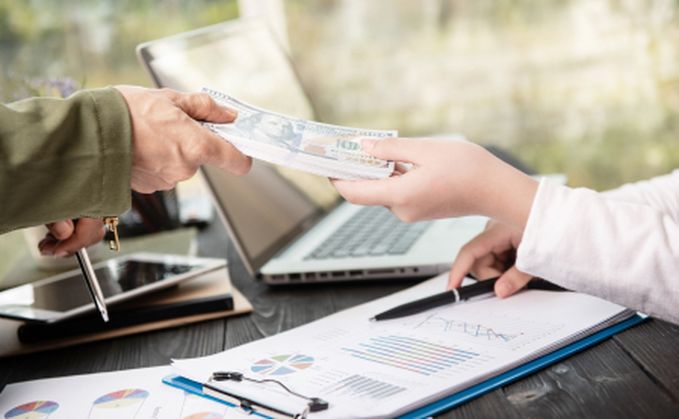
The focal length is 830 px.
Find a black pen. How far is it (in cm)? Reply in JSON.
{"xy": [457, 297], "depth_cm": 62.6}
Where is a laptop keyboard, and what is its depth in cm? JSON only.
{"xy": [371, 236], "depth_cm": 81.2}
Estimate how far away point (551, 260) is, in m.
0.542
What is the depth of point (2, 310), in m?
0.634
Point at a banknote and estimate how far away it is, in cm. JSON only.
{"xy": [300, 141], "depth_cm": 58.6}
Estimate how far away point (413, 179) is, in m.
0.549
